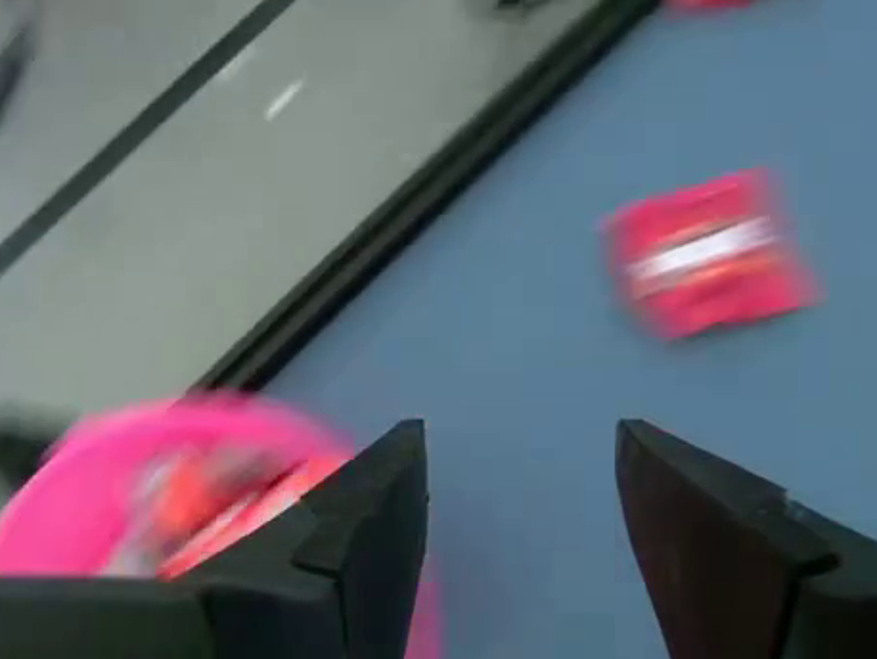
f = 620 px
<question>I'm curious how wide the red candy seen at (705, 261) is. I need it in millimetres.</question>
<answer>81 mm</answer>
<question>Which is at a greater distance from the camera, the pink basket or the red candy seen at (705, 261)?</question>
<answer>The red candy</answer>
